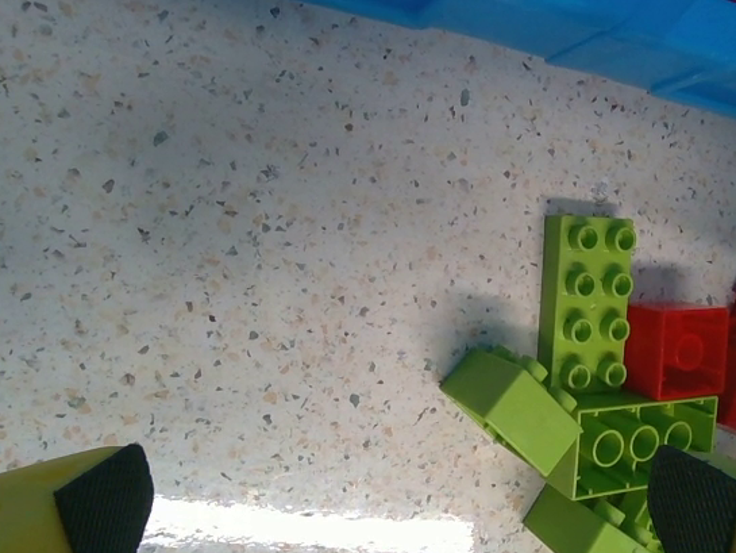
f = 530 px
What depth does the camera see the spot at column 84, row 230 at?
Options: 14.4 centimeters | 6.9 centimeters | 4.8 centimeters | 10.0 centimeters
Answer:
14.4 centimeters
Which of these two is further from the camera: the spot at column 47, row 499, the spot at column 558, row 423?
Options: the spot at column 47, row 499 | the spot at column 558, row 423
Answer:
the spot at column 558, row 423
What's the range from the camera to the spot at column 547, row 314?
Options: 26.4 centimeters | 18.3 centimeters
Answer:
18.3 centimeters
